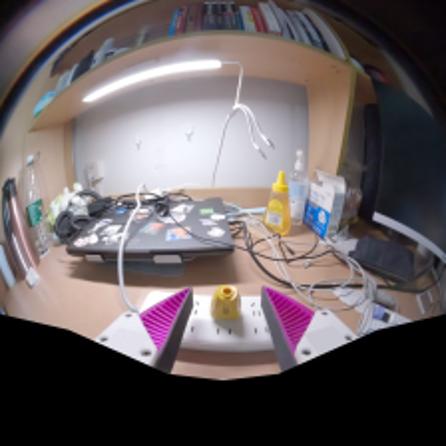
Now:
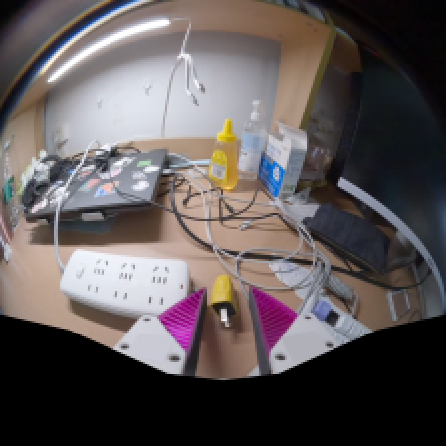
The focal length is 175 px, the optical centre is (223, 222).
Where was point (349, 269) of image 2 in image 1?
[387, 285]
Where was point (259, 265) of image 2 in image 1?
[326, 293]
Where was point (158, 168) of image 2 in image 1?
[223, 216]
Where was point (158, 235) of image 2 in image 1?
[235, 277]
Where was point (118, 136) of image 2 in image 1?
[160, 181]
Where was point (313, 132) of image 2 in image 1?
[345, 174]
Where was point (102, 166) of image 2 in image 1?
[164, 210]
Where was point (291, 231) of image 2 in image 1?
[342, 264]
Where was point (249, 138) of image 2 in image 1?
[296, 186]
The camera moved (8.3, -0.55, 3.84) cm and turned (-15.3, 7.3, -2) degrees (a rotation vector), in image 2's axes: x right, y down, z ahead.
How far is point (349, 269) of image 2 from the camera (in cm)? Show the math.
Match in image 1: (387, 285)
Lens distortion: too large to triangulate
Depth by eye ≈ 22.7 cm
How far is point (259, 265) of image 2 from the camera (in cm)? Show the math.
Match in image 1: (326, 293)
Lens distortion: too large to triangulate
Depth by eye ≈ 23.4 cm
